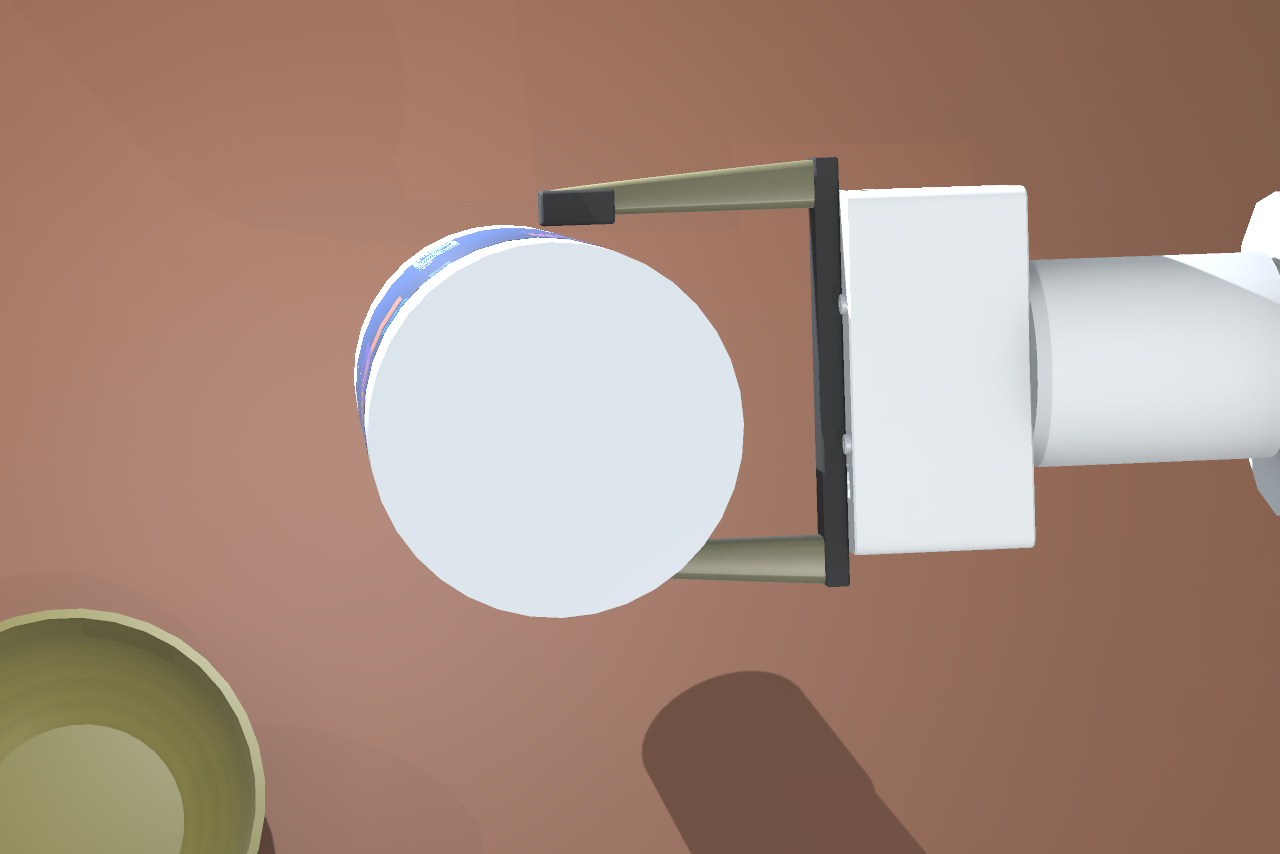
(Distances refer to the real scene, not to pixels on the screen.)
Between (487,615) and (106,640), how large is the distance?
4.82 inches

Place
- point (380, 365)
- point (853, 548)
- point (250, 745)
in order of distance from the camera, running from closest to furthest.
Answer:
point (380, 365), point (853, 548), point (250, 745)

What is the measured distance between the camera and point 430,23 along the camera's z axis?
4.004 ft

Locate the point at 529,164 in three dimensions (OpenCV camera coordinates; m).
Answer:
(-0.037, -0.089, 1.202)

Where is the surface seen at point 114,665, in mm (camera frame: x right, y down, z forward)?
(-167, 76, 1129)

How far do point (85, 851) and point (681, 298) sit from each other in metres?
0.474

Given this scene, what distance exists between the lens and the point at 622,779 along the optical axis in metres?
1.131

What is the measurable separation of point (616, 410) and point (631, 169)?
49.1 centimetres

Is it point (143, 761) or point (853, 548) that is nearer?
point (853, 548)

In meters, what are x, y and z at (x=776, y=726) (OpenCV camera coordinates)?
(0.044, 0.096, 1.136)

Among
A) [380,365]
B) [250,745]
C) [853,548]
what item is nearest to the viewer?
[380,365]

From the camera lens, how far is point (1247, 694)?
1136 mm

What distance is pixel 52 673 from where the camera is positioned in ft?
3.710

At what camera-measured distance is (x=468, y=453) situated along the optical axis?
715 mm

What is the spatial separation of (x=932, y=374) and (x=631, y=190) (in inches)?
3.36

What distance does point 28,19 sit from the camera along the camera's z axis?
1225 mm

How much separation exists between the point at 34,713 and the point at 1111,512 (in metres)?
0.353

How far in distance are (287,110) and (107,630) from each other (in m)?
0.200

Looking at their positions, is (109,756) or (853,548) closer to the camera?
(853,548)

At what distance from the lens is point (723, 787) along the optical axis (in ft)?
3.706

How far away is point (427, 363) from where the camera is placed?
0.713m

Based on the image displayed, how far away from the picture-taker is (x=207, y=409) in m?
1.176

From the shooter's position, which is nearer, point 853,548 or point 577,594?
point 577,594
